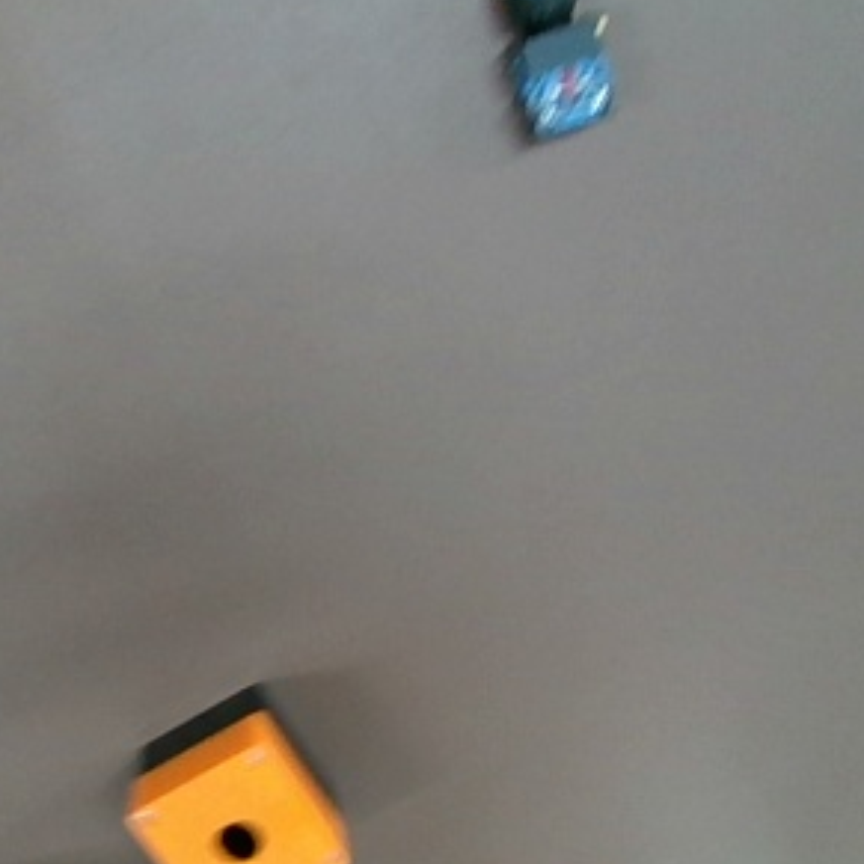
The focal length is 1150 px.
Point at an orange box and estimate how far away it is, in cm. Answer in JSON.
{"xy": [227, 812], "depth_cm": 52.1}
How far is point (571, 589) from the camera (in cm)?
55.9
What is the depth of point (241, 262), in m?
0.511
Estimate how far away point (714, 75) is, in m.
0.492
